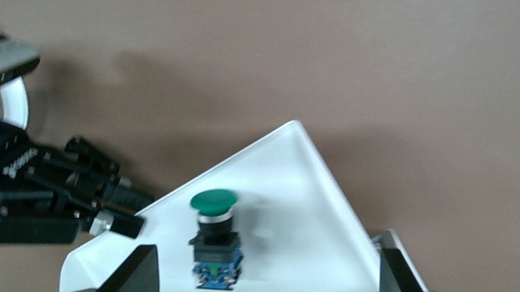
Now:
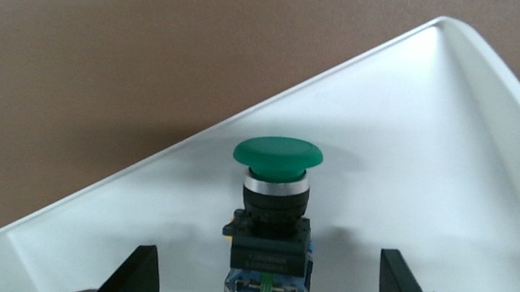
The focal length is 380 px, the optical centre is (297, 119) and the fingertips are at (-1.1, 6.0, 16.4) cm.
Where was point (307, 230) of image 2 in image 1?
[234, 238]
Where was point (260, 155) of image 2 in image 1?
[203, 203]
